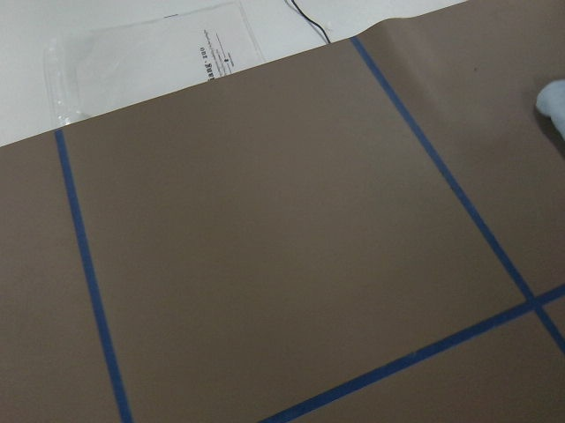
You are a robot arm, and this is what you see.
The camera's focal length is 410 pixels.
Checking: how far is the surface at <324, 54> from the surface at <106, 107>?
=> 347 millimeters
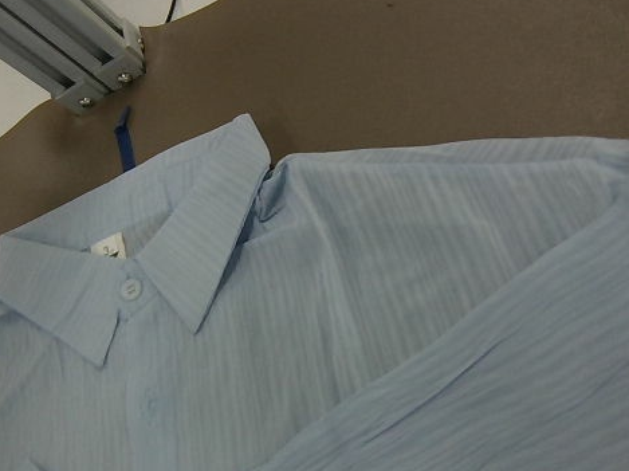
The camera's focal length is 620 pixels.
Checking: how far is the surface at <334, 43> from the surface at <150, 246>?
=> 156 millimeters
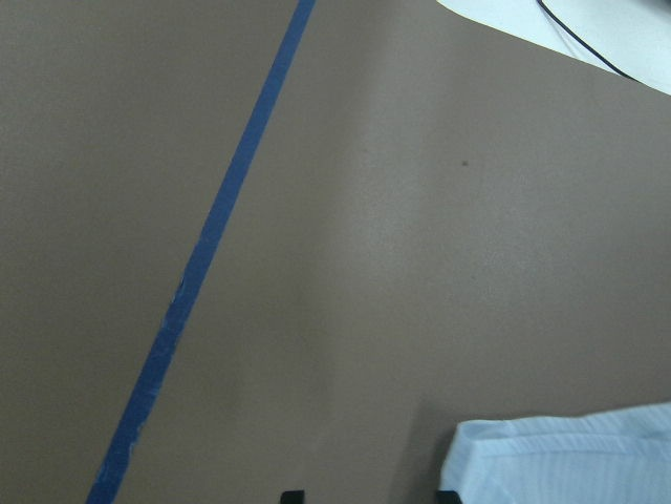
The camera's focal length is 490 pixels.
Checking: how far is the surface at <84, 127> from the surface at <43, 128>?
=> 19 millimeters
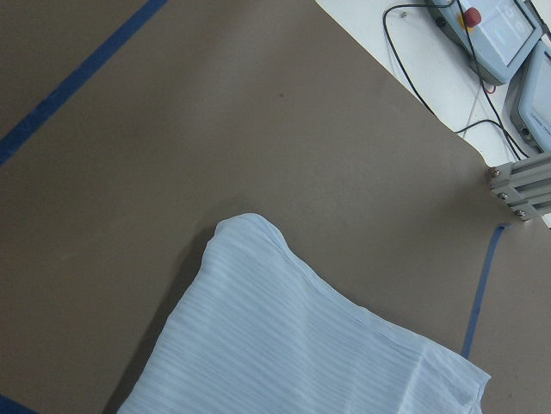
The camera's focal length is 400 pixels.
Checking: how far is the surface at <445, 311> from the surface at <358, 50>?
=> 268 millimeters
